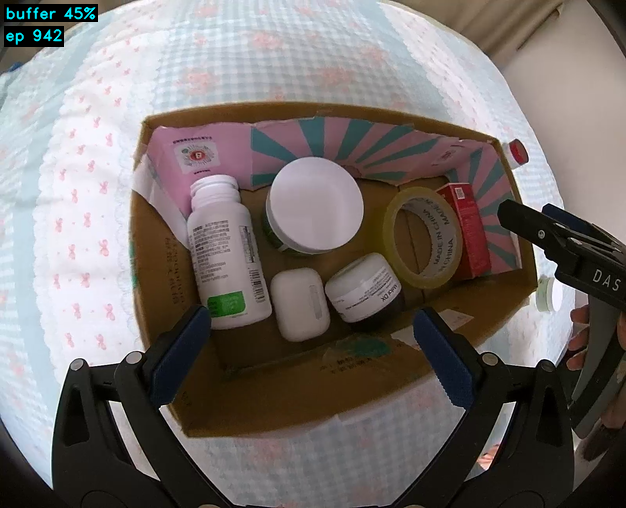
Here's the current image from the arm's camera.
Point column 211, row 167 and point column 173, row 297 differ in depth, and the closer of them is point column 173, row 297.
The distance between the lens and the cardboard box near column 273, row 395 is 0.132 m.
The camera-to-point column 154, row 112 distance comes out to 0.217 m.
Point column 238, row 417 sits 0.107 m from the camera.
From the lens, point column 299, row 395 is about 0.128 m away.
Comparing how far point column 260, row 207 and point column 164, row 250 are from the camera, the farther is point column 260, row 207.
